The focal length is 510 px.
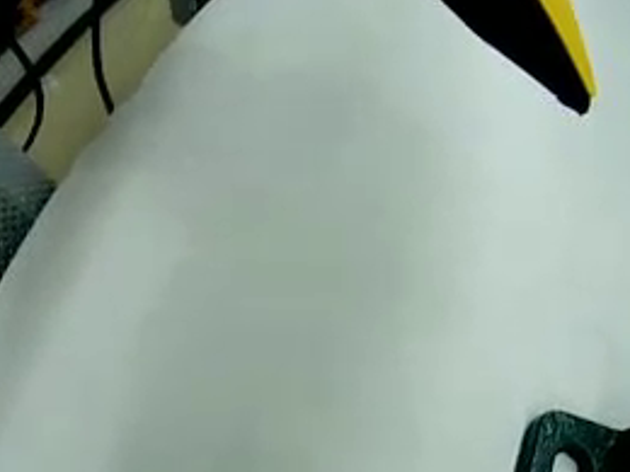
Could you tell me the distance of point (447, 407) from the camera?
0.137 m

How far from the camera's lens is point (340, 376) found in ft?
0.467

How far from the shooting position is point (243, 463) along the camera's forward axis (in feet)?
0.419

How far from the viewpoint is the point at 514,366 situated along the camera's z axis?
0.474ft

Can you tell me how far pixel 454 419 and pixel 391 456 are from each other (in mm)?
21

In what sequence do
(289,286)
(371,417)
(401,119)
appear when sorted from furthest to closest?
(401,119), (289,286), (371,417)

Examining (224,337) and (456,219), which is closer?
(224,337)

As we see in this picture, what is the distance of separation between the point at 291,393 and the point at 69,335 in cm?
7.5

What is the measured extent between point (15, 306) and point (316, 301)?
0.104m

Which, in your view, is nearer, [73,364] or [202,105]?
[73,364]

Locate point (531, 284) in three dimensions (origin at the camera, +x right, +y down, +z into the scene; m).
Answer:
(0.072, 0.013, 0.161)

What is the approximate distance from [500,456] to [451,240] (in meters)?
0.072

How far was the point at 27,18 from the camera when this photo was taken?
1.369 meters

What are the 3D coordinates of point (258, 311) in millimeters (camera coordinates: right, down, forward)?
(-17, 23, 154)

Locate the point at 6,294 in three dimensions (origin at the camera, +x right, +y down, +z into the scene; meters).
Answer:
(-0.109, 0.015, 0.159)

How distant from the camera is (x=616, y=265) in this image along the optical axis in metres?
0.168

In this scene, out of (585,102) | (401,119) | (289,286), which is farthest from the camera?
(401,119)

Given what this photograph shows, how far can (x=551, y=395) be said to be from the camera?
0.139 metres

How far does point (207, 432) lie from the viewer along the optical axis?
0.133m

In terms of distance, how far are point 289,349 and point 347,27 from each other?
17.0cm

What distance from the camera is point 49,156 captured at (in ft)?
4.152

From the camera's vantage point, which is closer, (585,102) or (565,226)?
(585,102)

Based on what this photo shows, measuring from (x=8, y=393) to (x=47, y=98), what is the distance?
156.9cm
